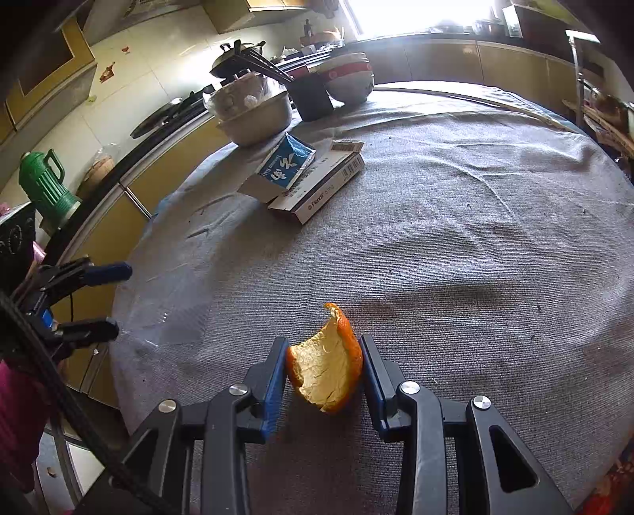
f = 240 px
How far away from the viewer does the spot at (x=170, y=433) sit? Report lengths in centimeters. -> 5.2cm.
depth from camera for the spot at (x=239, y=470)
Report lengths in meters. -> 0.047m.
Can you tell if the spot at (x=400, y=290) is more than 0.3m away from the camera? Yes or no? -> No.
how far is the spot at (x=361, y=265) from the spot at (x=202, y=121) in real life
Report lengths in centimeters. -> 75.6cm.
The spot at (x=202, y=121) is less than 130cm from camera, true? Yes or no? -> Yes.
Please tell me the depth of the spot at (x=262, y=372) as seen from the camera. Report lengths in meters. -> 0.091m.
